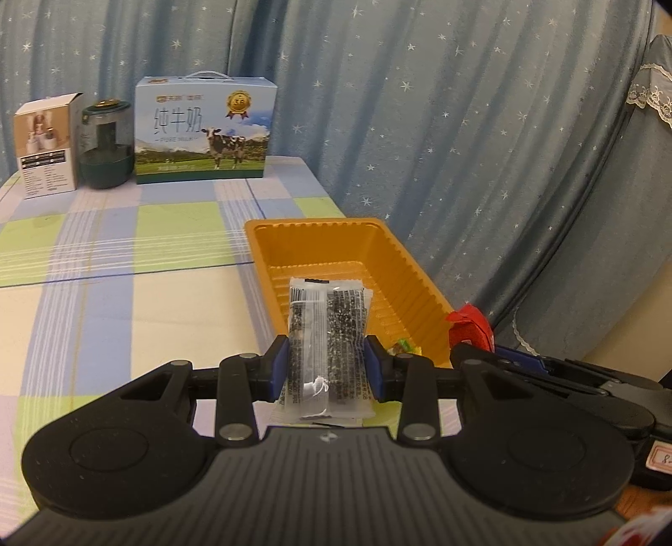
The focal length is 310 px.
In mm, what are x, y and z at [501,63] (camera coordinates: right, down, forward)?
(509, -597, 676)

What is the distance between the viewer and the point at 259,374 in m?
0.097

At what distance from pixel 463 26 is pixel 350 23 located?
312 millimetres

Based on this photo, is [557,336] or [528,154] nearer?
[528,154]

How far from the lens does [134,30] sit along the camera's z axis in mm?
514

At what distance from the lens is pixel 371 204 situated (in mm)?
945

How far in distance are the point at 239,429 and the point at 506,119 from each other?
105.7cm

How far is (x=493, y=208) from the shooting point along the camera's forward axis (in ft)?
3.143

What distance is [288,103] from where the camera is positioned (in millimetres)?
722

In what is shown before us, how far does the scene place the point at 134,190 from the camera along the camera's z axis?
50.8 cm

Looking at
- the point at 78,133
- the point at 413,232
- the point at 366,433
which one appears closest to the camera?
the point at 366,433

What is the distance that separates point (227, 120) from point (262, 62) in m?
0.288

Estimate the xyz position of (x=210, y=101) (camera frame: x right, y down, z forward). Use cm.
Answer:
(-21.8, -30.4, 49.4)

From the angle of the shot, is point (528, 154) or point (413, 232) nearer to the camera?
point (528, 154)

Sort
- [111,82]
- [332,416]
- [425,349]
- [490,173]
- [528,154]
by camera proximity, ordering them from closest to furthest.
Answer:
[332,416], [425,349], [111,82], [528,154], [490,173]

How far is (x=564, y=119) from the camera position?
692mm

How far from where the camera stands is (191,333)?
327mm

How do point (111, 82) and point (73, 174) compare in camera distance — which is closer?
point (73, 174)

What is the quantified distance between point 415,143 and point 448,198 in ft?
0.929

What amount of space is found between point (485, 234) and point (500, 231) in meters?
0.057

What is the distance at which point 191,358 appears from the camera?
304 mm

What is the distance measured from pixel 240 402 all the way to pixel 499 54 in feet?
3.344

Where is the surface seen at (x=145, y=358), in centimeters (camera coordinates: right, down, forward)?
(-19.5, 9.8, 28.4)
